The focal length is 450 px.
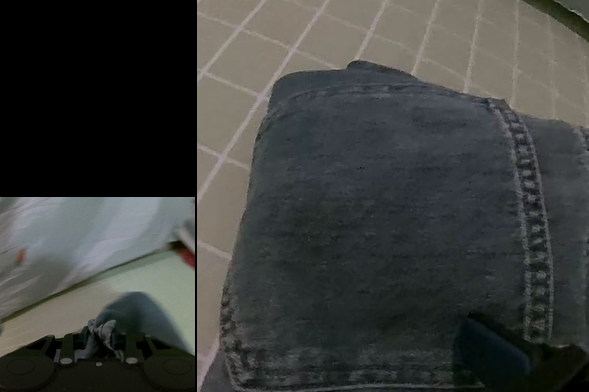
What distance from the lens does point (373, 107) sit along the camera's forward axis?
0.598 feet

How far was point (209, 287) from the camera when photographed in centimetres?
17.7

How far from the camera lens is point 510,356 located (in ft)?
0.347

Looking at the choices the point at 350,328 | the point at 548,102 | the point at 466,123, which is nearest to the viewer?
the point at 350,328

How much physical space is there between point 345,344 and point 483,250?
0.058 meters

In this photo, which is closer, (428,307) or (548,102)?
(428,307)

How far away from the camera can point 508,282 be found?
0.156 meters

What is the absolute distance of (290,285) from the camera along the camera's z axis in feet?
0.488

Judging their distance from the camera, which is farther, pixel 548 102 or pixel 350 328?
pixel 548 102

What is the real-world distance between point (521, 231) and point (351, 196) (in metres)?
0.064

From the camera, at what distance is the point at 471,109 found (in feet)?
0.616

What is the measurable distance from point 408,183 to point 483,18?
26.2 cm

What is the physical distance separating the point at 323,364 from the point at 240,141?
125mm

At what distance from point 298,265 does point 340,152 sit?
0.150 feet

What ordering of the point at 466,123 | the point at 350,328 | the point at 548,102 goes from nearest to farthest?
the point at 350,328 < the point at 466,123 < the point at 548,102

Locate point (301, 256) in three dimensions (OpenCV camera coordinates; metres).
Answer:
(-0.031, 0.021, 0.152)

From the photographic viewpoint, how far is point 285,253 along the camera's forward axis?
15.2 centimetres

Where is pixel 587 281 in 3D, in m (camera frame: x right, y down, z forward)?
(0.086, 0.037, 0.182)

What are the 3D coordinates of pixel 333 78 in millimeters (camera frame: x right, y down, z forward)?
(-27, -54, 202)

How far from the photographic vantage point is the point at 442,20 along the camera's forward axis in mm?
339

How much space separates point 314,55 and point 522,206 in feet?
0.551

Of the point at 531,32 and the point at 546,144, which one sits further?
the point at 531,32

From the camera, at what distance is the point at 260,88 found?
239 mm
